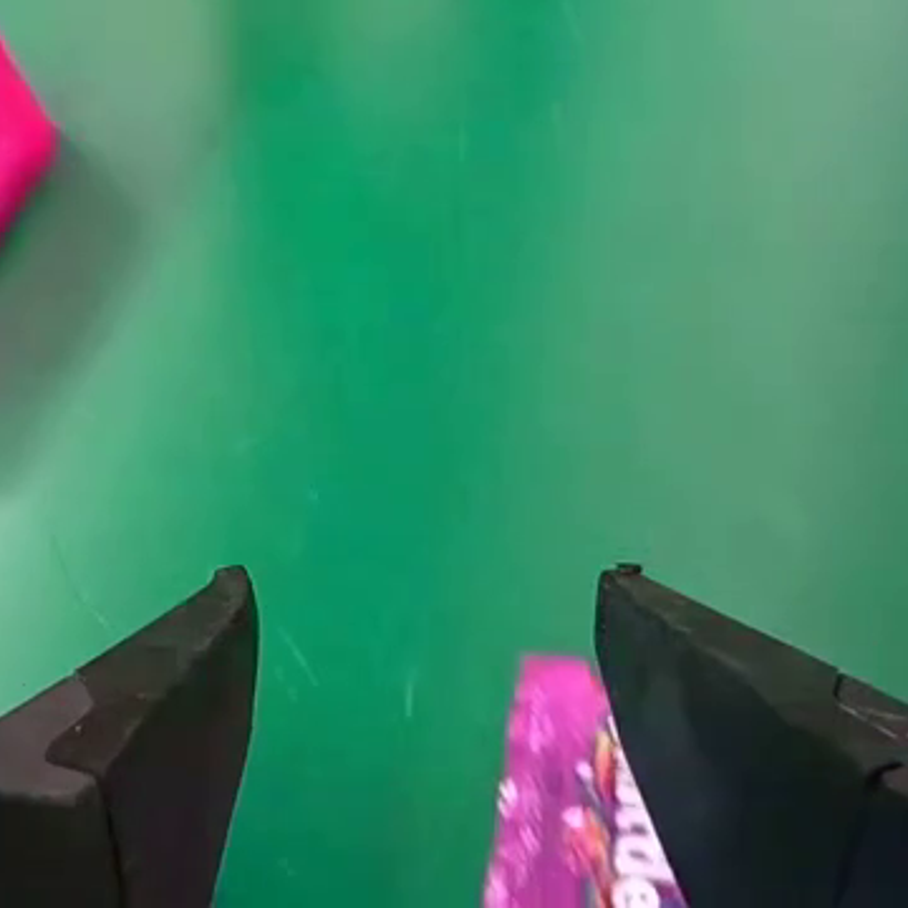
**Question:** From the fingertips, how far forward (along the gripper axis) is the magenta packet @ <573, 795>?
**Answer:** 2.9 inches

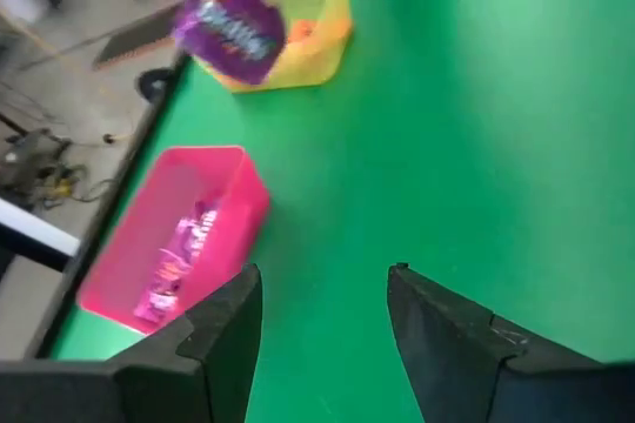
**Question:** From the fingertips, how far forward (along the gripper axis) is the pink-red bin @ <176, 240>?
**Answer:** 11.3 inches

